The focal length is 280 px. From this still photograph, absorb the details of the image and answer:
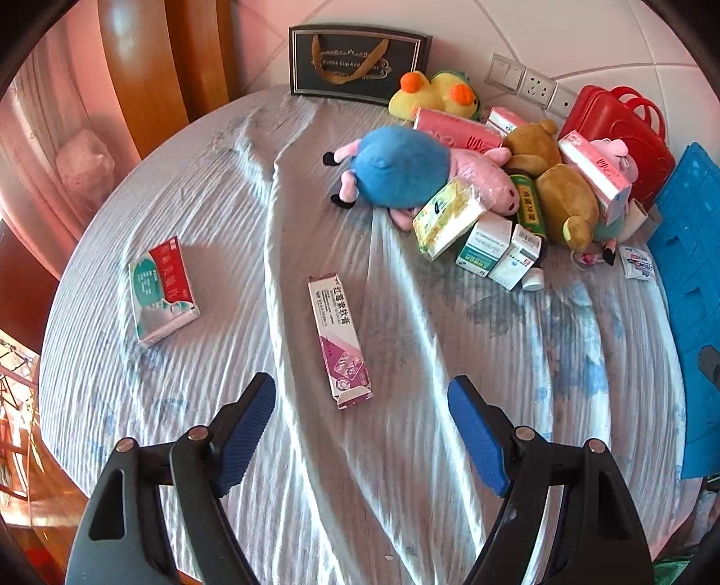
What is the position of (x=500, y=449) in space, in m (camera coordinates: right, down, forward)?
(0.042, 0.043, 0.066)

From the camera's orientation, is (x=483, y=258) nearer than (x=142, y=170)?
Yes

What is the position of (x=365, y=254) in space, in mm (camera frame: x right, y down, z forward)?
(6, -49, 269)

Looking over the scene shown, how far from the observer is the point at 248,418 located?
0.09 meters

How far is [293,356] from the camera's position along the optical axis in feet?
0.70

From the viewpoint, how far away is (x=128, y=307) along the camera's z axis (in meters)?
0.22

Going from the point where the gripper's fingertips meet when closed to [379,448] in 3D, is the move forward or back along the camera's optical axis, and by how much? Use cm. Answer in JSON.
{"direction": "forward", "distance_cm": 5.6}

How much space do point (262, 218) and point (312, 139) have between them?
180mm

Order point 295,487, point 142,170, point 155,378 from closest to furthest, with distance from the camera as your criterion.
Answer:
point 295,487 → point 155,378 → point 142,170

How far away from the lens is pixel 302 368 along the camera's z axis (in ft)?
0.69

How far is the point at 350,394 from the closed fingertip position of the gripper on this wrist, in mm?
66

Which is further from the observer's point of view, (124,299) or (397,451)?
(124,299)

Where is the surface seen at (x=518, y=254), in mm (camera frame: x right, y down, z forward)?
(149, -46, 224)

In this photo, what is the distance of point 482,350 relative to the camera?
0.752ft

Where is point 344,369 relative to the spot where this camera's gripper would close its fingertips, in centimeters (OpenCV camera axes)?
(-1.0, 1.3, 6.7)

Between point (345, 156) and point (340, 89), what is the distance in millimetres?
325

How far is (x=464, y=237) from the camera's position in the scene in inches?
11.08

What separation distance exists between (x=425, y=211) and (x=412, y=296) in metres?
0.09

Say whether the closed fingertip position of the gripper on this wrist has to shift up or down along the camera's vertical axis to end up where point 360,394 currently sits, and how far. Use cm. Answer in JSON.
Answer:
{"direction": "down", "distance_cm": 2.9}

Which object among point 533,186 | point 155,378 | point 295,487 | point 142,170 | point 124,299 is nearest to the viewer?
point 295,487

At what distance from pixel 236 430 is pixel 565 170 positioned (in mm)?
392

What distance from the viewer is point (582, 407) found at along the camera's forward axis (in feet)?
0.66

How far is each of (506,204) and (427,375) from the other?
6.90 inches

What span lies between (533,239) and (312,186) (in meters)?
0.25

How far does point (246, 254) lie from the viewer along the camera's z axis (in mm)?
261

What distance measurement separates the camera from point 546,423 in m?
0.20

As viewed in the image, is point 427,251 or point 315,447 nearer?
point 315,447
